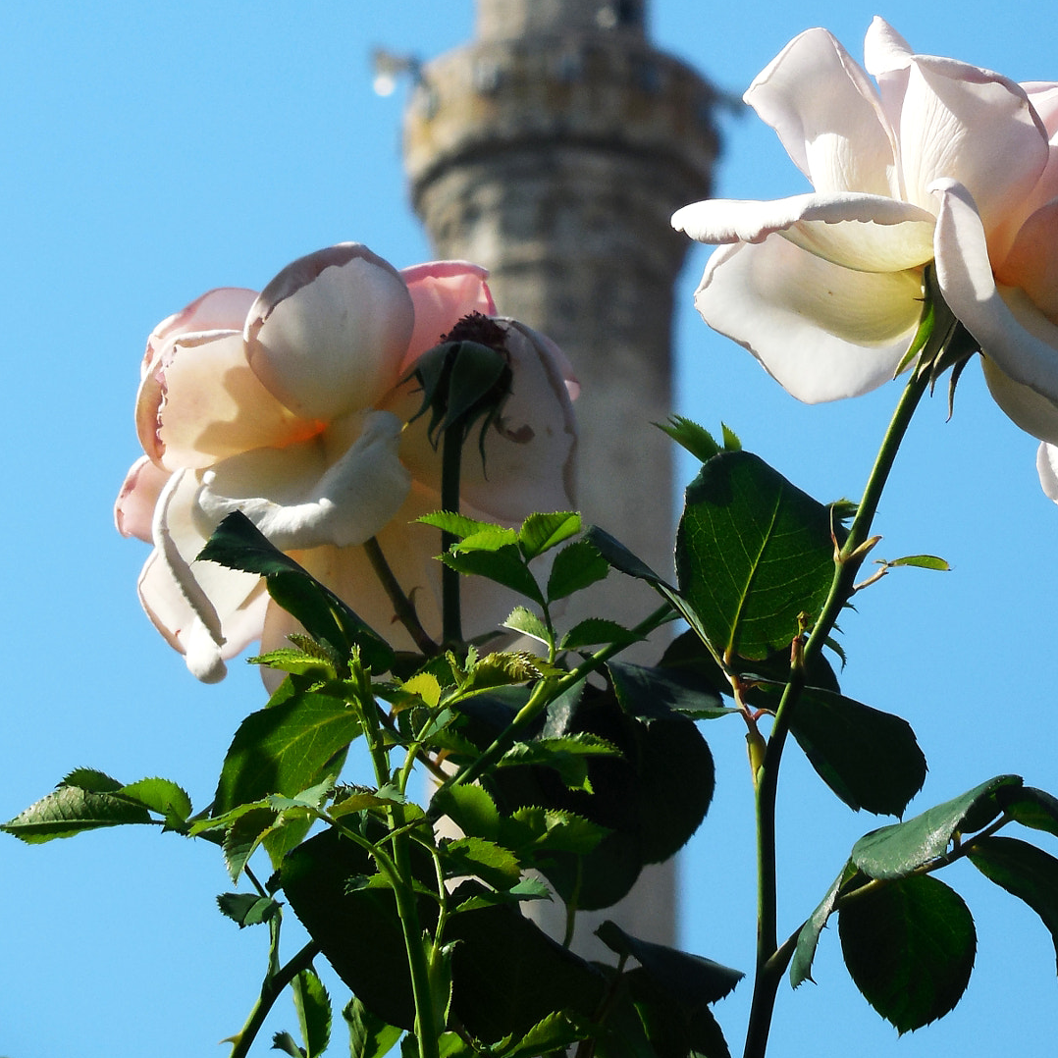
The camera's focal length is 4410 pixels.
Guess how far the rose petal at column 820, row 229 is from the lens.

approx. 72.0 centimeters

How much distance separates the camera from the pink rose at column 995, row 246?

approx. 71.6 centimeters

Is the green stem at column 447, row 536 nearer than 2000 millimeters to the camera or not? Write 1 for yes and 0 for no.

1

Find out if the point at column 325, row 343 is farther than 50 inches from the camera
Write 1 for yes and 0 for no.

0

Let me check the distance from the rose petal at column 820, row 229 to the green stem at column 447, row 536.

approx. 9.4 centimeters

